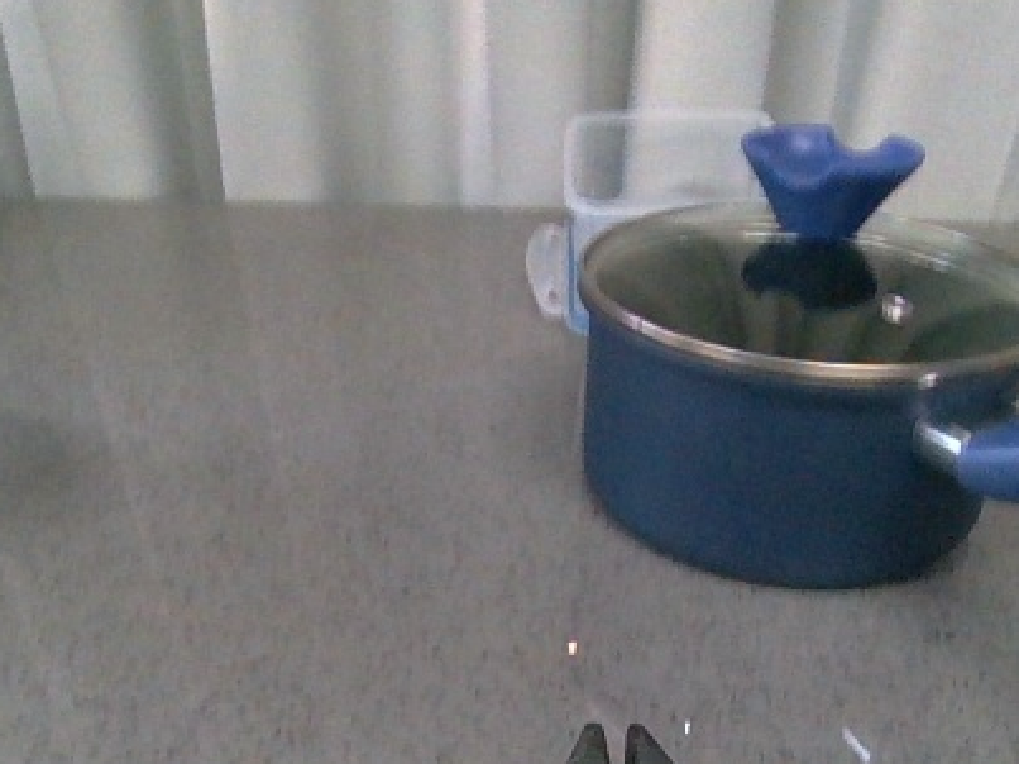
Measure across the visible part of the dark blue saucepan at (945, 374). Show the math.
Real span ~ 12.4 cm
Endpoints: (945, 231), (945, 552)
Span in pixels = 552 - 231 = 321 px
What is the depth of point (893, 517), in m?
0.34
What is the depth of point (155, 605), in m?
0.35
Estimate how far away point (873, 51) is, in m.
0.68
